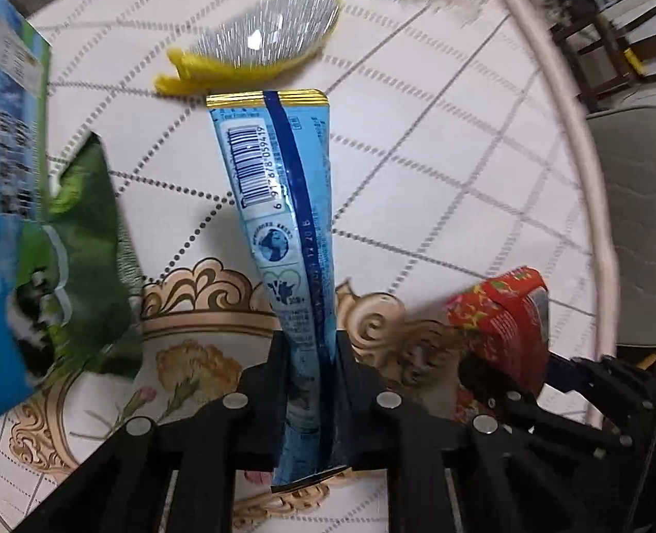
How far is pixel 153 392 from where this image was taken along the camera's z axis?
14.4 centimetres

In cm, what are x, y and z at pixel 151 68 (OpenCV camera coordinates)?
(-10.0, -11.3, 13.4)

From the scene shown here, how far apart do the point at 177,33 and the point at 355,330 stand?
203mm

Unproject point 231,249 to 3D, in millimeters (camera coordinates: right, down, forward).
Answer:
(-47, -8, 150)

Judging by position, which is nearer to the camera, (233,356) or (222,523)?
(222,523)

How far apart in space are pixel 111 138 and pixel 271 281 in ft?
0.431

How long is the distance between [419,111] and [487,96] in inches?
2.51

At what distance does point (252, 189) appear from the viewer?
82 mm

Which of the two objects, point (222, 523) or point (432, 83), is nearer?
point (222, 523)

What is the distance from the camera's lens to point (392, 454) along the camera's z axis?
0.064m

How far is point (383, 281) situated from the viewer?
0.166 metres

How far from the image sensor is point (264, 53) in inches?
5.65

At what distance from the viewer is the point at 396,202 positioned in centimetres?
16.6

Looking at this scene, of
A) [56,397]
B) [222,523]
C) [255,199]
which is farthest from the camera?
[56,397]

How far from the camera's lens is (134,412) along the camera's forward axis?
14.1 cm

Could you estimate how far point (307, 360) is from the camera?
10.1cm

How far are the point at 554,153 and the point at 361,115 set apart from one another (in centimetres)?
16.6

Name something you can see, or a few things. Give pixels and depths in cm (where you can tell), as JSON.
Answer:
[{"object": "tabletop", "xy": [435, 154], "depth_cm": 17.0}, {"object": "blue pouch", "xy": [280, 216], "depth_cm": 8.5}, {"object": "yellow-rimmed silver pack", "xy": [269, 35], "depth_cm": 14.5}, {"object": "green bag", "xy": [89, 257]}]
